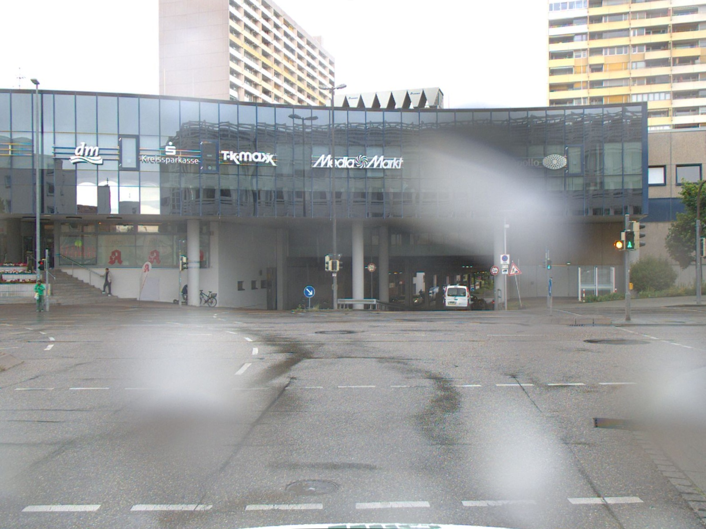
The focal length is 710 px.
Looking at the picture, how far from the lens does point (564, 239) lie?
54.4 m

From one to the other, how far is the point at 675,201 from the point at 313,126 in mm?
27301

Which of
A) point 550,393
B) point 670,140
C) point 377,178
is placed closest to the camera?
point 550,393

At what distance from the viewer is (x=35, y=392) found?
30.1 ft

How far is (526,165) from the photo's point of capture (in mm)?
47202

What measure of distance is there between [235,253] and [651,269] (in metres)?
28.5

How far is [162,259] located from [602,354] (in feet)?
129

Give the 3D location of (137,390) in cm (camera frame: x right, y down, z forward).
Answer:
(-278, 156, 919)

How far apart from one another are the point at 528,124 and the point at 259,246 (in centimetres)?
2233

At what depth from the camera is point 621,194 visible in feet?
153

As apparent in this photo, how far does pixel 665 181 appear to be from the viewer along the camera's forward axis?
5265 centimetres

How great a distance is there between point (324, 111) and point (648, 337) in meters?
33.2

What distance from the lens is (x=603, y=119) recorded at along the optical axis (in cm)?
4674

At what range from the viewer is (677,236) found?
4649cm

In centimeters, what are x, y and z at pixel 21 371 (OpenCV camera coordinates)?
(-524, 162, 1124)

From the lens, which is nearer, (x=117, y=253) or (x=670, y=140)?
(x=117, y=253)

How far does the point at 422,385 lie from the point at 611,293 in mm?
37779

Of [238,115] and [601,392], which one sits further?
[238,115]

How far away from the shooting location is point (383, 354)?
1362 cm

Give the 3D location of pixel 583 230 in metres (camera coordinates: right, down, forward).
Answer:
(17.49, -2.48, 54.11)

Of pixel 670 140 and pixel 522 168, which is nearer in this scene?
pixel 522 168

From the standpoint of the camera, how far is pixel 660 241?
52.6 m

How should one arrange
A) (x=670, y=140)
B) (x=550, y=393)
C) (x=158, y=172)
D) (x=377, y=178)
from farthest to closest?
(x=670, y=140) > (x=377, y=178) > (x=158, y=172) > (x=550, y=393)
